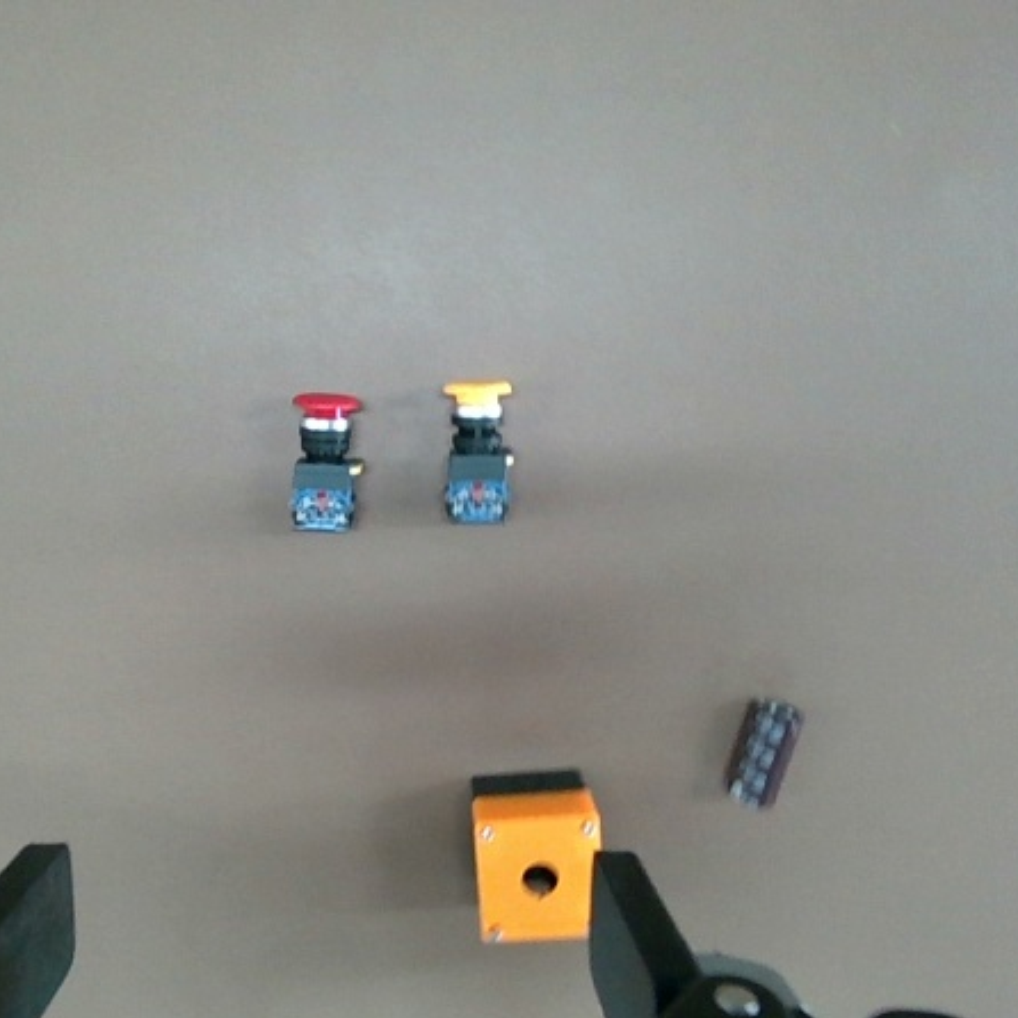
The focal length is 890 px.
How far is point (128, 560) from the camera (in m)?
0.550
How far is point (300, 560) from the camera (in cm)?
54.7
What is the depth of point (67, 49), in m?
0.489
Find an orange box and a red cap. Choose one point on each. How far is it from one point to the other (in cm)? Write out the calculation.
Orange box: pixel (537, 838), depth ≈ 51.4 cm
Red cap: pixel (318, 405), depth ≈ 49.5 cm
Difference in the image plane ≈ 27.9 cm
Depth difference = 51.4 − 49.5 = 1.9 cm
Distance = √(difference in the image plane² + depth difference²) = √(27.9² + 1.9²) = 28.0 cm
